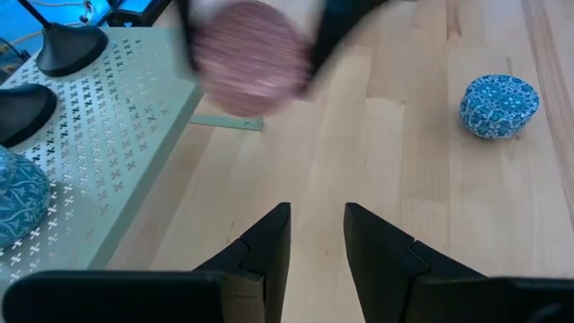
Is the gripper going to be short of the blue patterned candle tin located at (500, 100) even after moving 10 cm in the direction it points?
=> yes
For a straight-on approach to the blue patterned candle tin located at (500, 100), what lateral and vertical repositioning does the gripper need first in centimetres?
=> 19.9 to the right; 1.8 up
